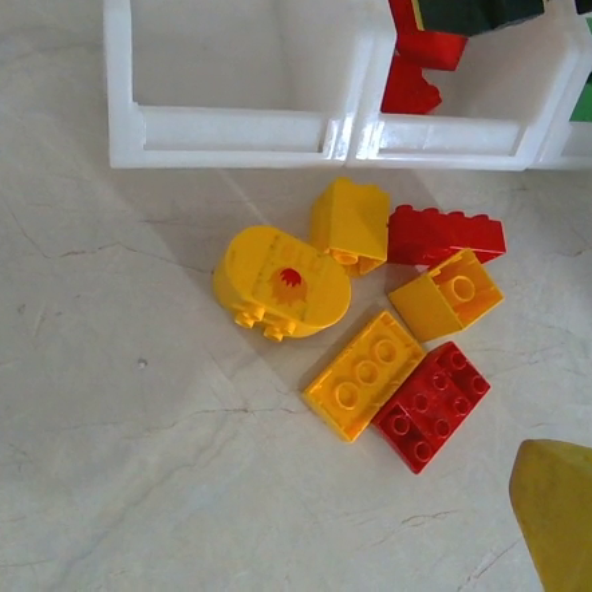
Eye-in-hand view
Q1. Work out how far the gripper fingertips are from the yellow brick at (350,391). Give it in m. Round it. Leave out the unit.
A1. 0.18

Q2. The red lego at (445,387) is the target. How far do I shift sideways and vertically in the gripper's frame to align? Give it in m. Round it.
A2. right by 0.10, down by 0.09

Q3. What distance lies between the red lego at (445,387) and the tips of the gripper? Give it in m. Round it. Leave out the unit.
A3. 0.19

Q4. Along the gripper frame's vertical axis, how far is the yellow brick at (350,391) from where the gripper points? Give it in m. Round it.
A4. down by 0.09

